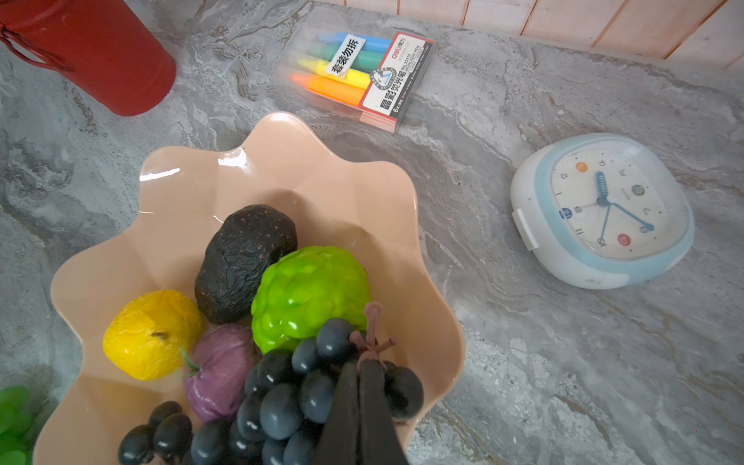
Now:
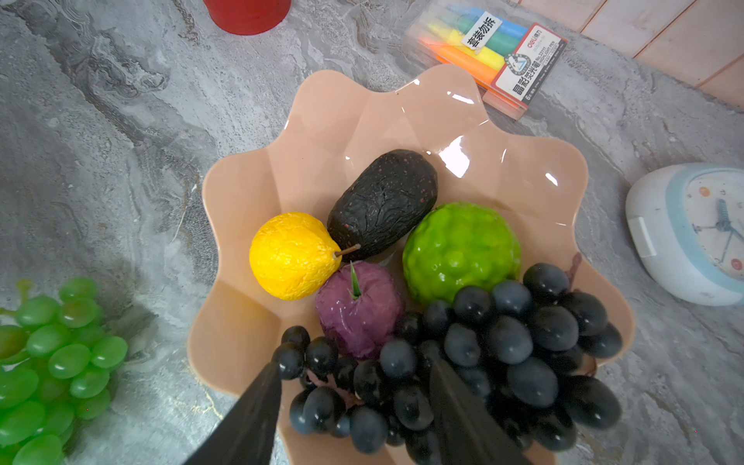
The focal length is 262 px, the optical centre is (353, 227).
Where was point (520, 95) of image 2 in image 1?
[387, 110]
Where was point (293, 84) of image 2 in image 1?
hidden
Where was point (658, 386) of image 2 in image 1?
[568, 386]
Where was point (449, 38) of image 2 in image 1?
[317, 70]
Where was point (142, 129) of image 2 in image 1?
[51, 227]
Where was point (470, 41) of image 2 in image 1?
[334, 68]
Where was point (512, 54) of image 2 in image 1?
[377, 69]
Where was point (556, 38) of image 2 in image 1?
[420, 42]
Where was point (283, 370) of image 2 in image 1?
[129, 458]
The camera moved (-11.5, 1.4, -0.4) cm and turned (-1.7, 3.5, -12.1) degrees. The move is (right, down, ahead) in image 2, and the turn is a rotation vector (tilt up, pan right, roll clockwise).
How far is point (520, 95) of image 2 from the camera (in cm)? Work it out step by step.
In image 1: (387, 110)
Lens distortion: small, but non-square pixels can throw off triangulation
Depth ≈ 23.8 cm
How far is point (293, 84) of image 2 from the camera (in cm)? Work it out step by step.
In image 1: hidden, so can't triangulate
Depth ≈ 26.2 cm
